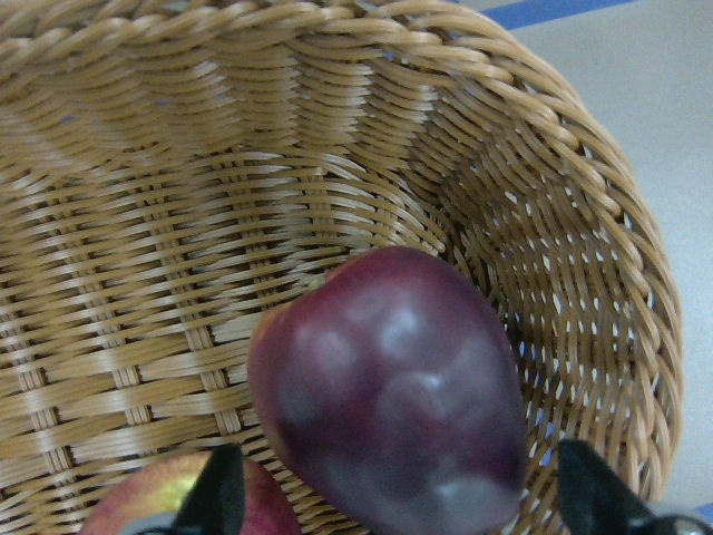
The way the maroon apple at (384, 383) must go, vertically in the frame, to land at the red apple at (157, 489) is down.
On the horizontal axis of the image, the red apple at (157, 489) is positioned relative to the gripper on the left.
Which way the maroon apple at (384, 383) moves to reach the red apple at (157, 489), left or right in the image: left.
